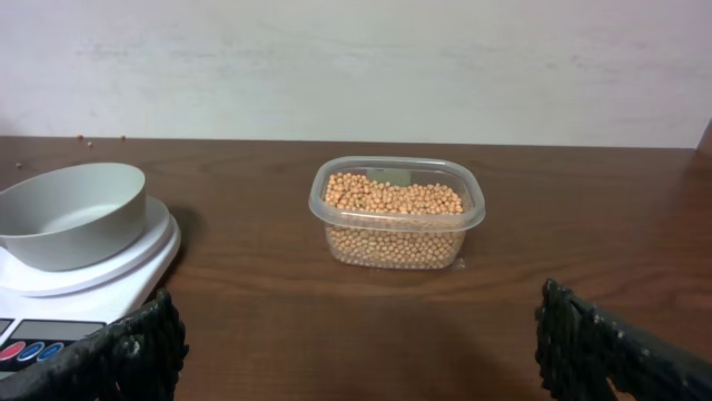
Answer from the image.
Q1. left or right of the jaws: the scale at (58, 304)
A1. left

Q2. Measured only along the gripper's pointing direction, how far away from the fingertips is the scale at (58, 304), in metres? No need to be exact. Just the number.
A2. 0.15

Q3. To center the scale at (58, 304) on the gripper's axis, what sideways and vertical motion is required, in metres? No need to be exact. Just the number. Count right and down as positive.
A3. (-0.23, 0.12)

